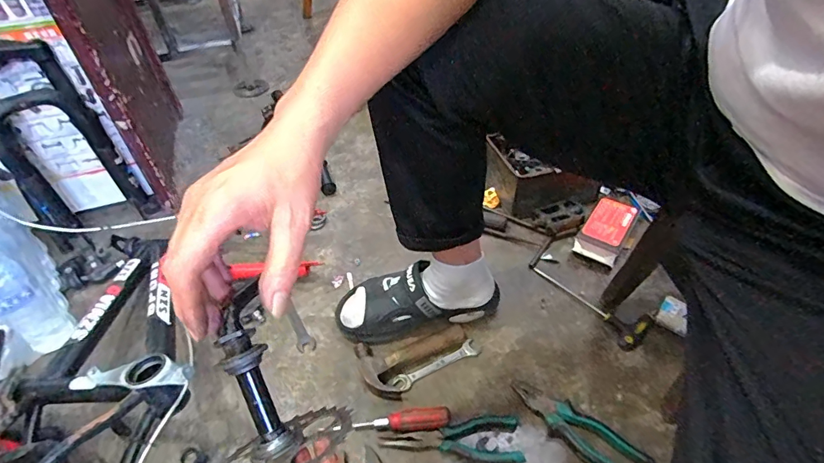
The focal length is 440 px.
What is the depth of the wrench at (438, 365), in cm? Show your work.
Opposite edges: (396, 386), (474, 347)
Physical size across the view ~ 13.8 cm
Size in the image = sqrt((474 - 396)**2 + (386 - 347)**2) = 87 px
Depth = focal length * physical size / size in the image = 440 * 13.8 / 87 = 69.8 cm
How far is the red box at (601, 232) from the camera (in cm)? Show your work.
Opposite edges: (619, 201), (590, 259)
Physical size across the view ~ 12.7 cm
Size in the image = sqrt((619 - 590)**2 + (259 - 201)**2) = 65 px
Depth = focal length * physical size / size in the image = 440 * 12.7 / 65 = 86.0 cm
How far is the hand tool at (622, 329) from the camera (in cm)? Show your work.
Opposite edges: (540, 246), (645, 335)
Physical size across the view ~ 24.3 cm
Size in the image = sqrt((645 - 540)**2 + (335 - 246)**2) = 138 px
Depth = focal length * physical size / size in the image = 440 * 24.3 / 138 = 77.5 cm
